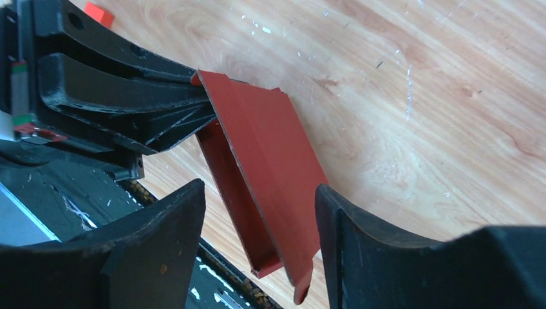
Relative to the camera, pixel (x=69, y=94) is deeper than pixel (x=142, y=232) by 32mm.
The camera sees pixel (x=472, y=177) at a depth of 225mm.
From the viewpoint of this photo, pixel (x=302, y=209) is 179mm away.
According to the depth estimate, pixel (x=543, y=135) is 209mm from the camera.
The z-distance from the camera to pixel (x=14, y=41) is 120mm.
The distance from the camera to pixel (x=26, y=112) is 109mm.
